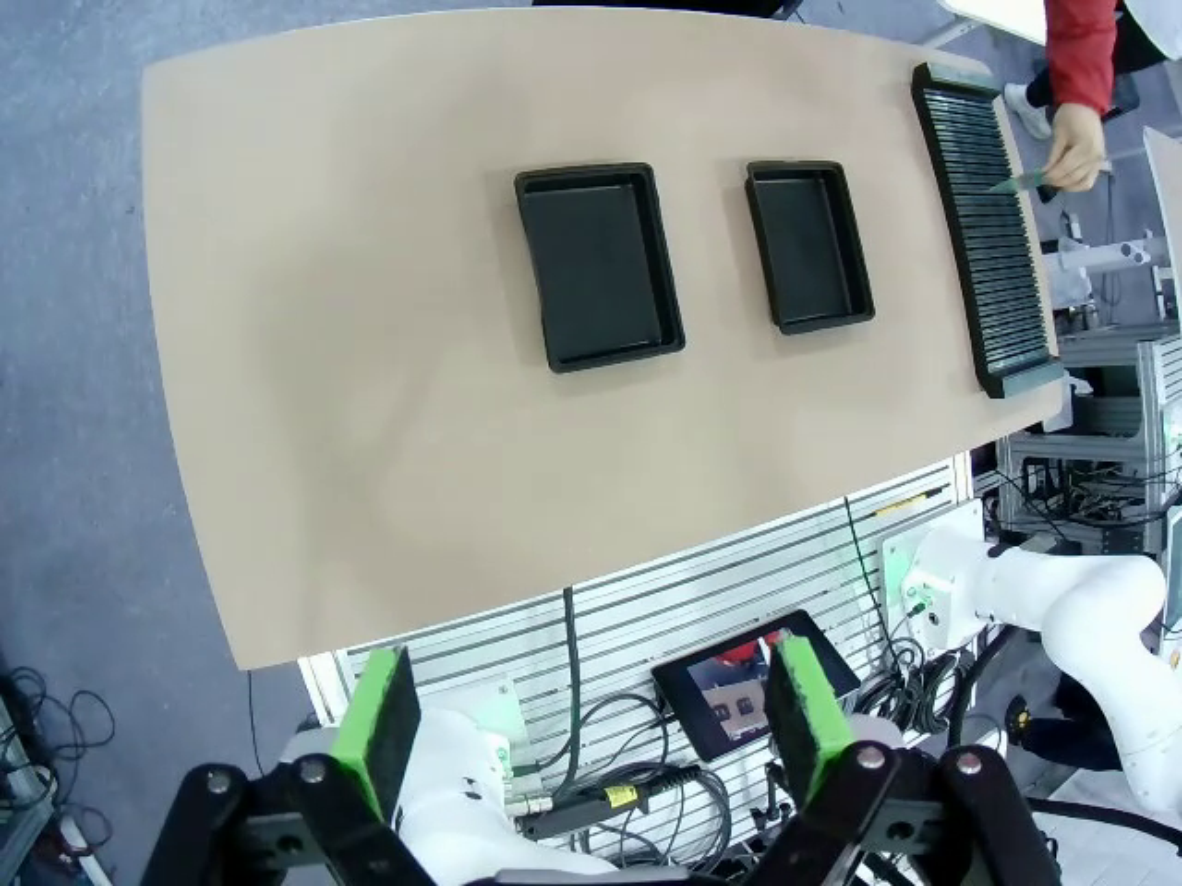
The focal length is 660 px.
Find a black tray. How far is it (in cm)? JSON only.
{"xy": [588, 216], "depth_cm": 62.3}
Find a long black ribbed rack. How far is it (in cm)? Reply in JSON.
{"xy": [953, 100], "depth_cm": 76.5}
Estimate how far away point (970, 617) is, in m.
0.886
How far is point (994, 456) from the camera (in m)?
1.996
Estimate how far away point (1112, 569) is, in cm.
66.5
